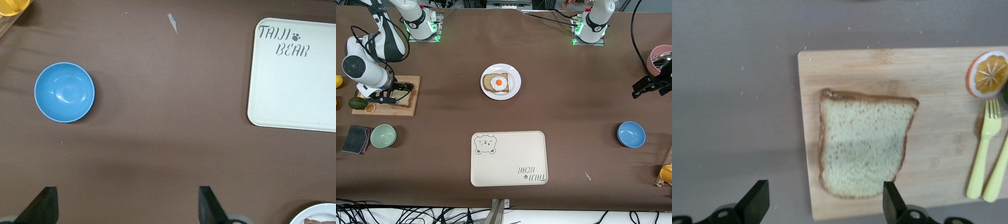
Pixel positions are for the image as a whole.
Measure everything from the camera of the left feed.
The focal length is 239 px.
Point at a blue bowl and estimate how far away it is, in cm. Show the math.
Location: (65, 92)
Opposite edges: (34, 92), (95, 92)
Apparent size = 95 - 34 = 61 px
Real size: about 13.6 cm
Depth = focal length * real size / apparent size = 239 * 13.6 / 61 = 53.3 cm
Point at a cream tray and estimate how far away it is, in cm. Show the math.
Location: (296, 74)
Opposite edges: (292, 128), (300, 20)
Apparent size = sqrt((300 - 292)^2 + (128 - 20)^2) = 108 px
Real size: about 26.6 cm
Depth = focal length * real size / apparent size = 239 * 26.6 / 108 = 58.9 cm
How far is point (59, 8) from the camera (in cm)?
57.4
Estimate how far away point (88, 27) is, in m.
0.576
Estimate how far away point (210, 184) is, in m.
0.591
